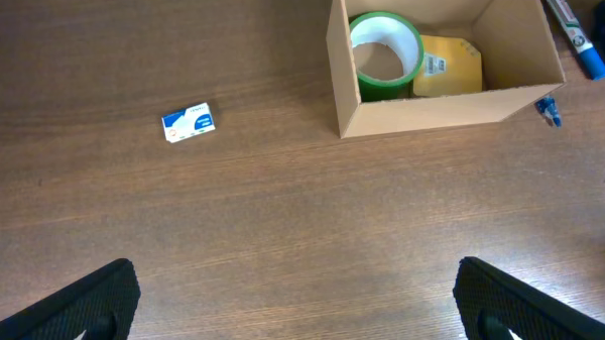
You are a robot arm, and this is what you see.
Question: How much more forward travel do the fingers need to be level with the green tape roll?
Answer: Still 32.9 cm.

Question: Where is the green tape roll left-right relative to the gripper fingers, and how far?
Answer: Close to 9.2 cm right.

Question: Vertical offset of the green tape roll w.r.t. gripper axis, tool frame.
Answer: Go 4.3 cm up.

